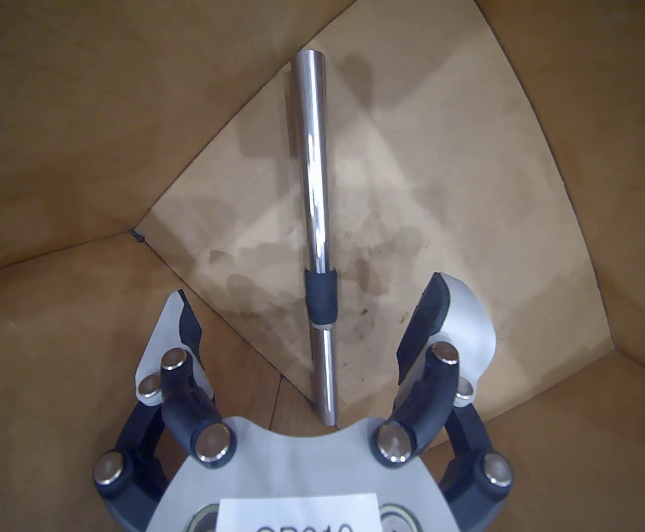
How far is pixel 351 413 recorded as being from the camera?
0.740 feet

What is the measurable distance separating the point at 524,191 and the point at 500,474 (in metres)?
0.161

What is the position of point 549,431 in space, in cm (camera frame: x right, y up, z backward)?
(18.1, -12.2, -17.7)

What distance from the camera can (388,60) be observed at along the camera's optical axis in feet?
0.417

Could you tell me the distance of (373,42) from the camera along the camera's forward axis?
124 millimetres

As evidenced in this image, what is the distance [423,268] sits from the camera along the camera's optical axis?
17.2 centimetres

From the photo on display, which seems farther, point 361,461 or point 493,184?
point 493,184

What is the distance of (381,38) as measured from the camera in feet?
0.403

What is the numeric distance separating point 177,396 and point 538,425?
10.32 inches

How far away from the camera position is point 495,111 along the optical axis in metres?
0.134

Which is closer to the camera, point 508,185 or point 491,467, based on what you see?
point 491,467

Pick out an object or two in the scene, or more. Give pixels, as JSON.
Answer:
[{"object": "polished metal rod", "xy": [313, 177]}]

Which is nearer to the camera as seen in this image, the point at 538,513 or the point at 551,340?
the point at 538,513

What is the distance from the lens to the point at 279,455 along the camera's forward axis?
62 millimetres

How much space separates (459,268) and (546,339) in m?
0.102

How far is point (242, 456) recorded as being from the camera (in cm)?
6.2

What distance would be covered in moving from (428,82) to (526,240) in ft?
0.399

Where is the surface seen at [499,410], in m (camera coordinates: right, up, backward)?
(0.164, -0.122, -0.211)
